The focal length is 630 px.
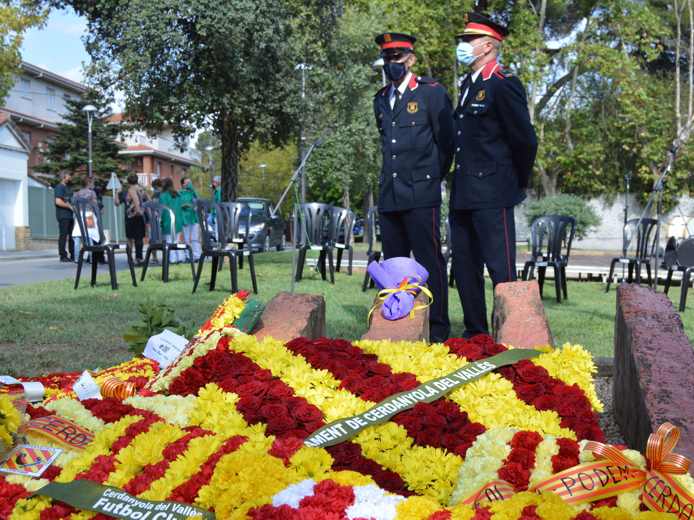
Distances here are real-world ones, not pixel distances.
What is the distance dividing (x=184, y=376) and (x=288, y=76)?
12.2 meters

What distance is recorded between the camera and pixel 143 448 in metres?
1.68

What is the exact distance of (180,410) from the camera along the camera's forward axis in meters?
2.07

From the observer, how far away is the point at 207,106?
1295 centimetres

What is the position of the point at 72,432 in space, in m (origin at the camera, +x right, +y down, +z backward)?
(-0.82, 0.51, -1.88)

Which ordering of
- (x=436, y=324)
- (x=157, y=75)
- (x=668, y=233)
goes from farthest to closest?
(x=668, y=233) → (x=157, y=75) → (x=436, y=324)

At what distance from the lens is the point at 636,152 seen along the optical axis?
29.4 m

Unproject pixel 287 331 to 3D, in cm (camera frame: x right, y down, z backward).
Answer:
(-27, 32, -285)

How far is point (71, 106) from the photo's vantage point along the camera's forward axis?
34.5 meters

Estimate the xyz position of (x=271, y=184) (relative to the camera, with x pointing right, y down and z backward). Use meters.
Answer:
(-5.47, -5.51, -45.80)

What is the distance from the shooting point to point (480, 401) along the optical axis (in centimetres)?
201

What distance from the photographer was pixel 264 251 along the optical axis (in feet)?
65.8

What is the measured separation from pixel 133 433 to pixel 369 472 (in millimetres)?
688

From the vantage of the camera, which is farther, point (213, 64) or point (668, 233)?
point (668, 233)

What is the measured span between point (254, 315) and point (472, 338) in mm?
964

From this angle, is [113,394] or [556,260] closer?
[113,394]

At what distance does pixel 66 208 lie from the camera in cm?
1381

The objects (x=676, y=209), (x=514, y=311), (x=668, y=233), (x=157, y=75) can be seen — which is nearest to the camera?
(x=514, y=311)

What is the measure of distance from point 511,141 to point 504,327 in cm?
164

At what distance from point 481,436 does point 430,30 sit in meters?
22.7

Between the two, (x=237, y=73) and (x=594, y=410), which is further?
(x=237, y=73)

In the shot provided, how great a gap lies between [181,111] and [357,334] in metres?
9.66

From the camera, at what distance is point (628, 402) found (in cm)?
230
